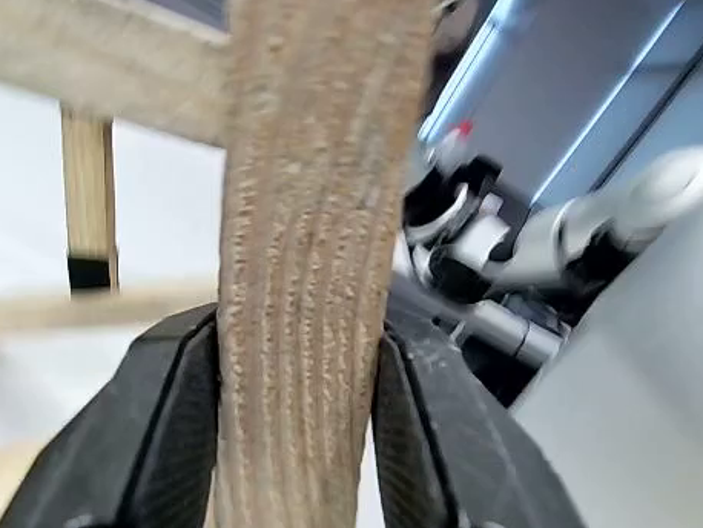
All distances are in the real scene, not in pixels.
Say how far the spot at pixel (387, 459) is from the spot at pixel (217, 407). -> Somewhere around 3.2 cm.
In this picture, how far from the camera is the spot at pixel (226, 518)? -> Approximately 8.5 cm.
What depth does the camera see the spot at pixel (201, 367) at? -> That's 7.5 cm.
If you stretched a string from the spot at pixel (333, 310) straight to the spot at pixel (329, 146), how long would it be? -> Looks like 2.8 cm.
